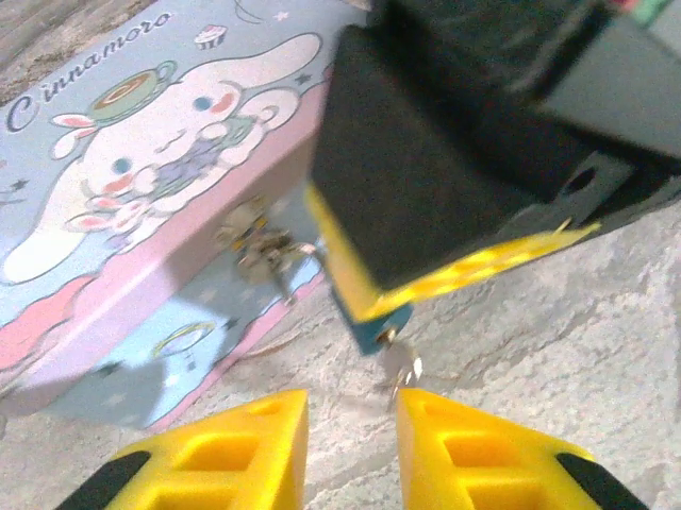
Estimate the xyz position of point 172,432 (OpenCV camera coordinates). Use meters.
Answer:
(-0.028, 0.031, 0.071)

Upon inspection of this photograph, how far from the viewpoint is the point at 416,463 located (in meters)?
0.071

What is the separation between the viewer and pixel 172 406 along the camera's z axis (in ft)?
0.543

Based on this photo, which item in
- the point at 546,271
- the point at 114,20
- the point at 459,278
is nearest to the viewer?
the point at 459,278

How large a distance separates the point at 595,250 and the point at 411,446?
12.9cm

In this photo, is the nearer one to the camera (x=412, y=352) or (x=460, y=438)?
(x=460, y=438)

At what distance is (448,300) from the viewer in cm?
16.7

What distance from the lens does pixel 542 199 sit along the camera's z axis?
6.4 cm

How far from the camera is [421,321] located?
0.165 metres

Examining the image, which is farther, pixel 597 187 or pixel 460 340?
pixel 460 340

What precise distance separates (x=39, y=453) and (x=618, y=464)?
0.218 meters

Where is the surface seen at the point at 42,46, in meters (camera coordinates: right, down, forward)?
(-0.257, -0.182, 0.359)

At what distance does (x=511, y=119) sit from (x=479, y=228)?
0.058ft

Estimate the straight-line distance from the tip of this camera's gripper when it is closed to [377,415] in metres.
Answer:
0.064

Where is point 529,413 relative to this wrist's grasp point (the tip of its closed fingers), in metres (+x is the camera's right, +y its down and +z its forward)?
(0.063, 0.019, 0.047)

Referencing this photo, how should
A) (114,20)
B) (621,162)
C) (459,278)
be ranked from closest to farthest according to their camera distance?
1. (621,162)
2. (459,278)
3. (114,20)

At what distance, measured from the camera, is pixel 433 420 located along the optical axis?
0.074m

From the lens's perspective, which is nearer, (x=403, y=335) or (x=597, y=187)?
(x=597, y=187)

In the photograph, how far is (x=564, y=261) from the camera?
0.163 meters

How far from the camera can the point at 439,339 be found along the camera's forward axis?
0.160m

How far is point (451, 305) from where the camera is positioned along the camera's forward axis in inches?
6.51

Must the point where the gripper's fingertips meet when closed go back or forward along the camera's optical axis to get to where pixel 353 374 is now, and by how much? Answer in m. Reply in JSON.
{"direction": "forward", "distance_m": 0.068}

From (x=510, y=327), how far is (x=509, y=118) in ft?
0.360

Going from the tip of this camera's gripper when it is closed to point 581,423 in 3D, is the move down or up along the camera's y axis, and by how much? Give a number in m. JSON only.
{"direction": "down", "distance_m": 0.021}

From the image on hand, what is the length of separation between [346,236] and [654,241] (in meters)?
0.140

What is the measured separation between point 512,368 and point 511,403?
0.012 meters

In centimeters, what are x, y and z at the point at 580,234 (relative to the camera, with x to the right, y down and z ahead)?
(5.0, -0.4, 8.6)
